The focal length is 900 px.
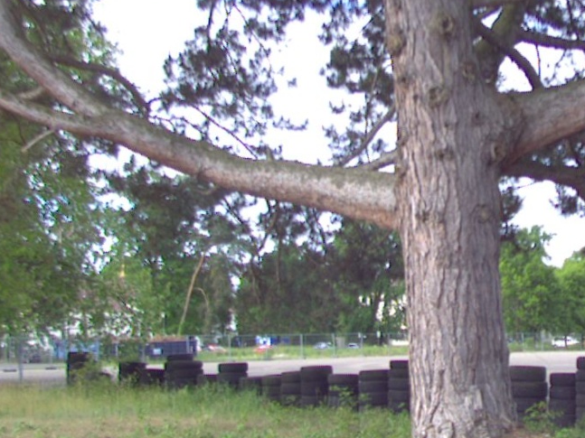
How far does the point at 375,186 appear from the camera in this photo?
9.16 meters

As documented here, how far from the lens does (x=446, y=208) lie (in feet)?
25.1

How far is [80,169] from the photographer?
1541cm

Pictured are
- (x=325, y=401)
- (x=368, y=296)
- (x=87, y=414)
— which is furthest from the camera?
(x=87, y=414)

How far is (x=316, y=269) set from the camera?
14.6 metres

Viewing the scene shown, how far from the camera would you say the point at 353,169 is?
1158cm

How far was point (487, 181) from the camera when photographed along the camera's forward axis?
7.86 meters

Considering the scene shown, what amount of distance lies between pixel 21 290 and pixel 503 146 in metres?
12.0

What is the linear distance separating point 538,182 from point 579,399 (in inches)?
173

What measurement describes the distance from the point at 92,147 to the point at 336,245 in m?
4.18

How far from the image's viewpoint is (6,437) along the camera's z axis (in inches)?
499

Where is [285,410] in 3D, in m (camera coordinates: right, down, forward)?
(-0.12, 3.31, 16.10)

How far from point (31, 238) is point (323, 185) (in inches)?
465

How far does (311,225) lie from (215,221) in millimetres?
1788

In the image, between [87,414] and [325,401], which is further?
[87,414]

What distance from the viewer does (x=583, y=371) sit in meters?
13.0

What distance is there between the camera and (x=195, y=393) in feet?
59.0

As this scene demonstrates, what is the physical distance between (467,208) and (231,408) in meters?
9.99

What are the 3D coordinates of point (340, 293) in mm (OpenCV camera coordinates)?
(765, 1110, 14065)

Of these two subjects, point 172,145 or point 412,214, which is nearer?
point 412,214

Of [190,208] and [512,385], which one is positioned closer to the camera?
[512,385]

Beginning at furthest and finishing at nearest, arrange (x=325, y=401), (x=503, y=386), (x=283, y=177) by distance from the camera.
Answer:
(x=325, y=401) > (x=283, y=177) > (x=503, y=386)

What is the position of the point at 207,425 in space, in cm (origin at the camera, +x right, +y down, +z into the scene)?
(-121, 288, 1307)
